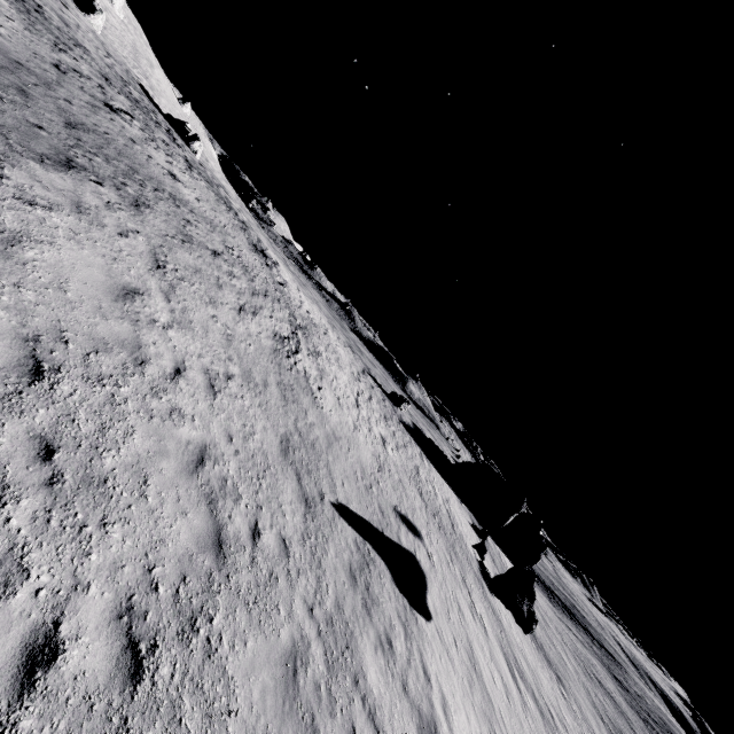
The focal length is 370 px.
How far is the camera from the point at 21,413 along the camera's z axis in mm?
4812

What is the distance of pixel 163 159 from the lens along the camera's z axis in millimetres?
17016

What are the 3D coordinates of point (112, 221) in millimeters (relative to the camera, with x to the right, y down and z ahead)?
(-6581, -3759, 9508)

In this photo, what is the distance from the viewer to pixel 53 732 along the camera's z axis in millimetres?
3432

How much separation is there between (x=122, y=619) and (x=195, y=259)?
37.1 feet

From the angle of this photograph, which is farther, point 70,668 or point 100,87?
point 100,87

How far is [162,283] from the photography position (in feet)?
32.8

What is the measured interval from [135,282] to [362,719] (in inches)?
420

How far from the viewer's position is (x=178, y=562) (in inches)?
221

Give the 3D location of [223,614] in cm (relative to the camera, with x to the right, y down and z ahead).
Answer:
(-227, 390, 579)

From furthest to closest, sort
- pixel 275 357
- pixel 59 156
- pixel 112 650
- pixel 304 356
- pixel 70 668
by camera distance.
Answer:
pixel 304 356, pixel 275 357, pixel 59 156, pixel 112 650, pixel 70 668

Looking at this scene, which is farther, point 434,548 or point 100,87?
point 434,548

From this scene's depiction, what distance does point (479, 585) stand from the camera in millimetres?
25578

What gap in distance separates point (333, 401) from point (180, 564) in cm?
1295

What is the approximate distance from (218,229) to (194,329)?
975 cm

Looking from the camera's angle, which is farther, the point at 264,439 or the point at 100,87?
the point at 100,87

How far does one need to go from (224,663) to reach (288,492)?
15.2 feet

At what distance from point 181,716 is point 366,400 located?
872 inches

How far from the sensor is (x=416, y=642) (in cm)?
1143

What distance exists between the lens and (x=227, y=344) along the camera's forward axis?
11.7 m

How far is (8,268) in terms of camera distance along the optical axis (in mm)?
6000

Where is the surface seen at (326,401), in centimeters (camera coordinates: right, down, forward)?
(-194, 167, 1750)

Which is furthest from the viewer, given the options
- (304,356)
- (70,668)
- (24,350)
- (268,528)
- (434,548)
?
(434,548)
